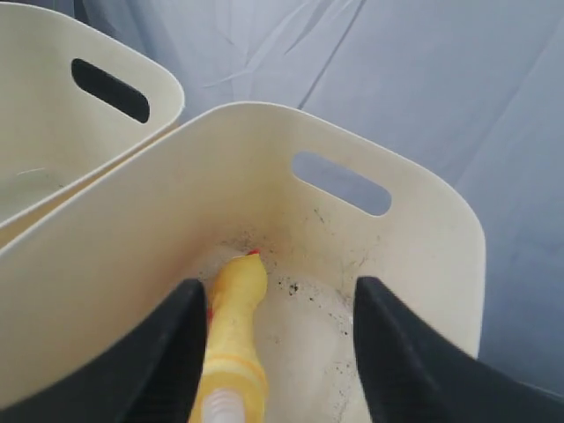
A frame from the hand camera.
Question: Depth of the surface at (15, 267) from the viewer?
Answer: 165 mm

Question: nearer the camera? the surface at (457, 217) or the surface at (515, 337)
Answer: The surface at (457, 217)

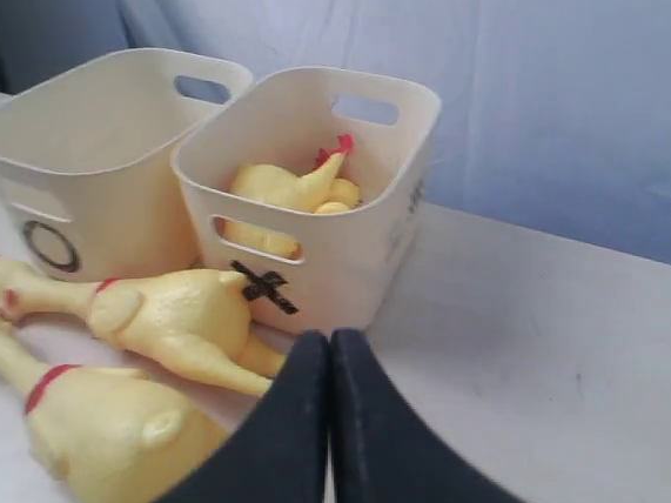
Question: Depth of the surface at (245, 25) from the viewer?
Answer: 791 mm

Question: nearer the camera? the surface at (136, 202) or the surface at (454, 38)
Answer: The surface at (136, 202)

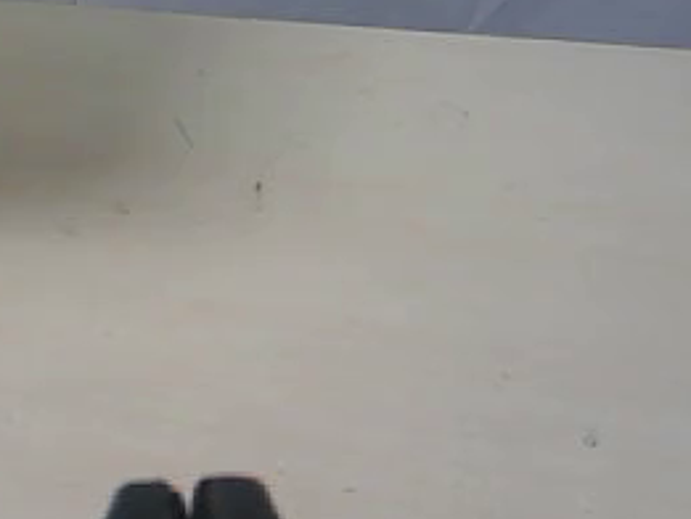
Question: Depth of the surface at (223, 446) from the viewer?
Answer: 399 mm

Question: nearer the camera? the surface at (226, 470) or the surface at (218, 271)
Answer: The surface at (226, 470)

